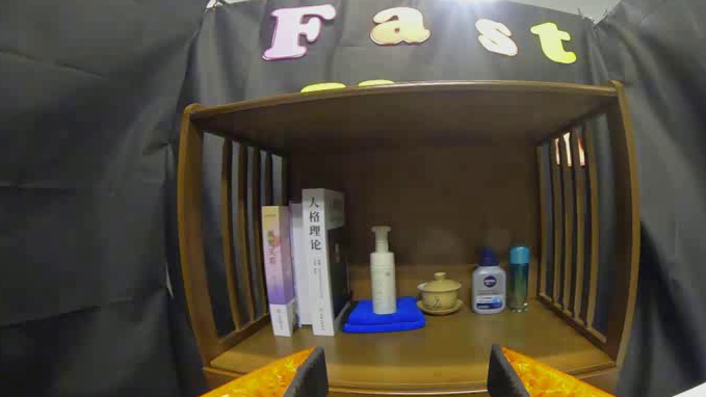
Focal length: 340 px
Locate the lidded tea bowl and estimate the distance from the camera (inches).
[440, 293], 21.8 in
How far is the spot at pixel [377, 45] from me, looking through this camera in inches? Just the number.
46.9
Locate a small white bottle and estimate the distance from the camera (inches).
[489, 283], 21.4 in
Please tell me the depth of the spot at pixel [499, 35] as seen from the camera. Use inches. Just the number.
47.1
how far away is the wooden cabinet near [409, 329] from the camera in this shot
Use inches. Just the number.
19.9
